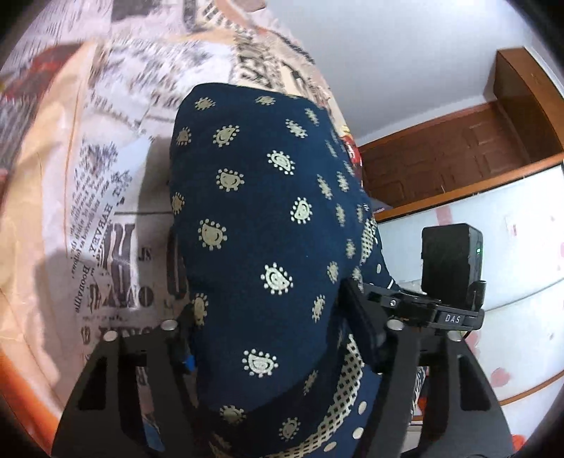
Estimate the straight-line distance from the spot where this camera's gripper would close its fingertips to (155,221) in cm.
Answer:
9.6

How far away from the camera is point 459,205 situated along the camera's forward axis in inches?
39.81

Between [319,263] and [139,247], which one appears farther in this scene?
[139,247]

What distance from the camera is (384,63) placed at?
1100 millimetres

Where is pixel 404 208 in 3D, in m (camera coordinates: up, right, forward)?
(0.119, 0.772, 1.204)

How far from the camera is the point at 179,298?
131 mm

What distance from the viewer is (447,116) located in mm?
1471

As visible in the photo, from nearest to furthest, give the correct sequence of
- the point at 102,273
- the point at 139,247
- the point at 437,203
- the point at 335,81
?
the point at 102,273 < the point at 139,247 < the point at 437,203 < the point at 335,81

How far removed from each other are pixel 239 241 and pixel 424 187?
2.135 metres

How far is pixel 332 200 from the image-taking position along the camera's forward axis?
10.3cm

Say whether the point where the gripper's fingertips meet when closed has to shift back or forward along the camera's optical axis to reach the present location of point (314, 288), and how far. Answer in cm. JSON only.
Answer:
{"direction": "back", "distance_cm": 4.7}

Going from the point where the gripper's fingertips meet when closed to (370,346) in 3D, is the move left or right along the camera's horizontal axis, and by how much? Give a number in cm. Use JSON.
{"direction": "right", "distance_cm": 3.3}

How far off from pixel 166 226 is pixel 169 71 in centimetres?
11.8

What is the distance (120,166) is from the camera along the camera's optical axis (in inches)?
4.51

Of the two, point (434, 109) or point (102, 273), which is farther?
point (434, 109)

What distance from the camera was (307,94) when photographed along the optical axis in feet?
0.943

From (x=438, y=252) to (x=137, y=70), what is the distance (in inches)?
12.43

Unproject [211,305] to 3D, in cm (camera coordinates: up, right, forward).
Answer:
(-3.0, -2.7, 7.5)

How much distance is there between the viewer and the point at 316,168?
0.097 metres

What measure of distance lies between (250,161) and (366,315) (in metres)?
0.078

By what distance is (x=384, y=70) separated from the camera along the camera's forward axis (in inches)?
46.10

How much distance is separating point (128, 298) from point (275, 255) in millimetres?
103

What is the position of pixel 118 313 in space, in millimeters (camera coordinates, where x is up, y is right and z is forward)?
(-52, -100, 96)

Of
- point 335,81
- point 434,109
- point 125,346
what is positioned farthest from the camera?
point 434,109

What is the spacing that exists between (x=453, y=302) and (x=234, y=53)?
347 millimetres

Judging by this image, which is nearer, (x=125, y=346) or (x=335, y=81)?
(x=125, y=346)

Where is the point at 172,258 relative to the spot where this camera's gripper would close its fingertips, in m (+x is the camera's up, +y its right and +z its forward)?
(0.013, -0.076, 0.005)
